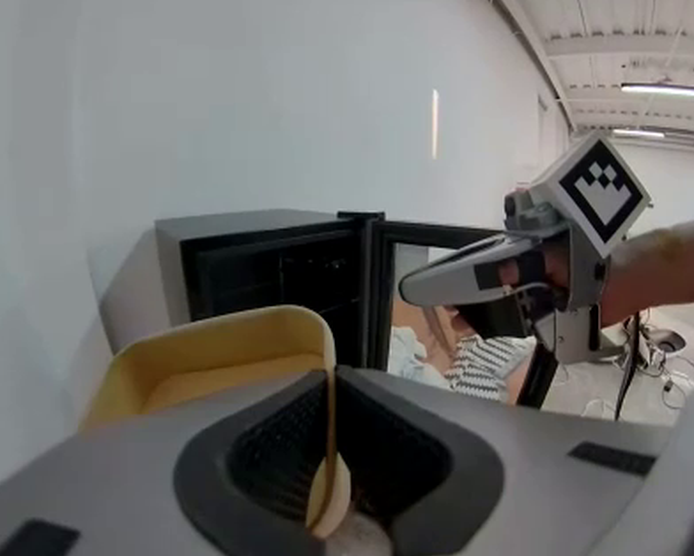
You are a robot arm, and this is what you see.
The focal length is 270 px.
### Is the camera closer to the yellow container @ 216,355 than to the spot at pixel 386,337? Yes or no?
yes

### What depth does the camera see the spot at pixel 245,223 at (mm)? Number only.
465

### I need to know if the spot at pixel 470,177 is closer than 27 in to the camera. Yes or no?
no

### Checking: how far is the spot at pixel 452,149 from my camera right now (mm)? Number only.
1370

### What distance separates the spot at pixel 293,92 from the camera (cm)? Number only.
69.4

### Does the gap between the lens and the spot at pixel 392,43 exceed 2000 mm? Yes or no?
no

